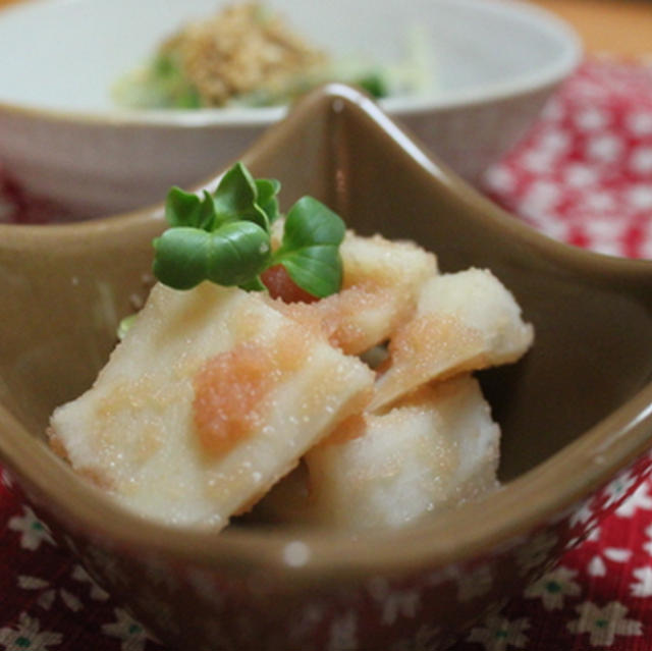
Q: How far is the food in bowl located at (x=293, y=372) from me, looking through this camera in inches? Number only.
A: 7.6
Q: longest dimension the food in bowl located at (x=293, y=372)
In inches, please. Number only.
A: 2.5
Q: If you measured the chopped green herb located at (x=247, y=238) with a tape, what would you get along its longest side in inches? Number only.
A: 1.0
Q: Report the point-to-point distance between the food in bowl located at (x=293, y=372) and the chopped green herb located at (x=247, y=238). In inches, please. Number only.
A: 0.8
